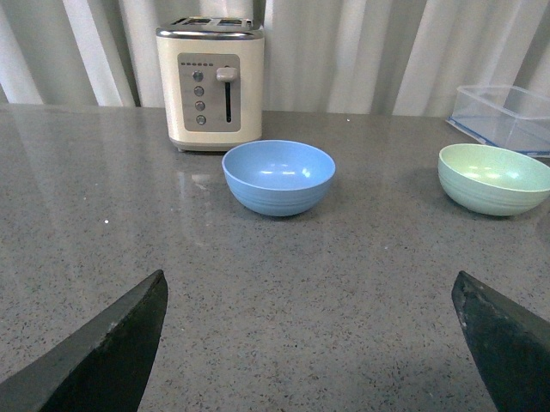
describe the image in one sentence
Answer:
A gripper's two dark fingers frame a speckled gray countertop with a cream toaster, a light blue bowl, a pale green bowl and a clear plastic container, in front of a pale curtain.
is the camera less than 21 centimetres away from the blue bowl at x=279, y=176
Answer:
no
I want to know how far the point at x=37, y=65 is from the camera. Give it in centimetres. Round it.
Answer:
72 centimetres
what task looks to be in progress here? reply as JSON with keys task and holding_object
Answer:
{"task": "unclear, possibly approaching the bowls on the counter", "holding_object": false}
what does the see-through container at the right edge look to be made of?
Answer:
It looks like clear plastic.
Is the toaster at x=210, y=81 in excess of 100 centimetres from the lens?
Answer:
no
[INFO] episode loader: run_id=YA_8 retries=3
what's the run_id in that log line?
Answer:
The run_id is YA_8.
